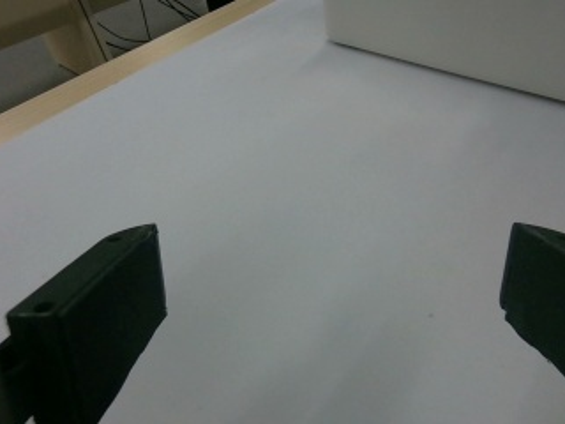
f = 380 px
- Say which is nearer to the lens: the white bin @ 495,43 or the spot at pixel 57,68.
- the white bin @ 495,43
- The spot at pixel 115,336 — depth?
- 0.075 meters
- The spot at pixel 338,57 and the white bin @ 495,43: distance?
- 0.146 meters
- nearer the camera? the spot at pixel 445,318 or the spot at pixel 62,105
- the spot at pixel 445,318
